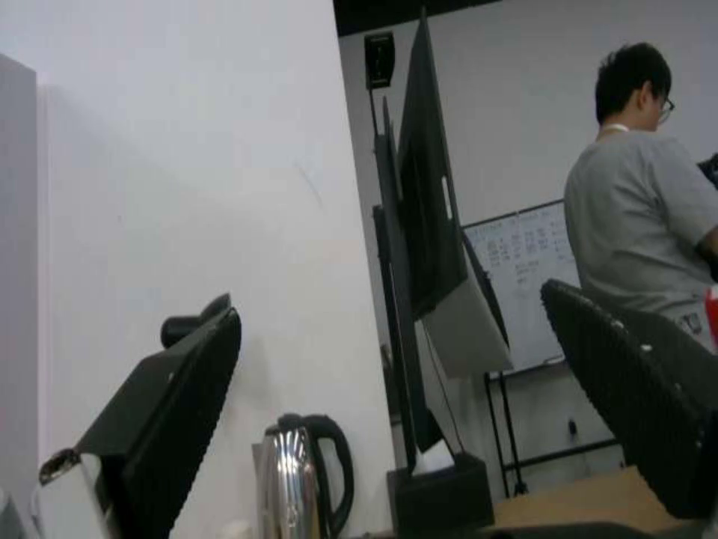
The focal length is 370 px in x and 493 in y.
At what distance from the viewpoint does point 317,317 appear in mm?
918

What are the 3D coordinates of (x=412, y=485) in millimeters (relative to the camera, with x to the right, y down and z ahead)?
(109, 342, 775)

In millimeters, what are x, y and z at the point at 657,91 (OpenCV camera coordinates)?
(1019, -464, 1255)

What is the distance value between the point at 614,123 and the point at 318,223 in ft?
3.687

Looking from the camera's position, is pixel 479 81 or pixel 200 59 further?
pixel 479 81

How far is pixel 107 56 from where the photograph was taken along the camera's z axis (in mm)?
1004

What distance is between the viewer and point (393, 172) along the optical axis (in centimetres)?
108.5

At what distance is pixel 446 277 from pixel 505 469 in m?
2.290

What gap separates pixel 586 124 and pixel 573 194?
93.92 inches

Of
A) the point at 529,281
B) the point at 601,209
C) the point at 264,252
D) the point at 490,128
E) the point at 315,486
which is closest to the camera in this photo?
the point at 315,486

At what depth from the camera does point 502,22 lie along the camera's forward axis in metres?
3.432

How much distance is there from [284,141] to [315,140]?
0.270 feet

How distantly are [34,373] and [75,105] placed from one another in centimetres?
53.7

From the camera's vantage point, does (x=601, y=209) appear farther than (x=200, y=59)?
Yes

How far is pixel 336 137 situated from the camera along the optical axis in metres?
0.976

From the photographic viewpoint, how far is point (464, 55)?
133.85 inches

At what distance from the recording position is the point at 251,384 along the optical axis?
2.937 ft

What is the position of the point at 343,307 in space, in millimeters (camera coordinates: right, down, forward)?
(-44, 68, 922)

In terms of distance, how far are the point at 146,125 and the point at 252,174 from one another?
1.020ft

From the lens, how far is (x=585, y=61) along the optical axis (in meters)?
3.346

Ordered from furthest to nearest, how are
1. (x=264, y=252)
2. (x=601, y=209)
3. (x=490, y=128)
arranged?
(x=490, y=128)
(x=601, y=209)
(x=264, y=252)

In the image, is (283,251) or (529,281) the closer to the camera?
(283,251)

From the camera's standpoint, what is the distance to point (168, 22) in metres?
1.019
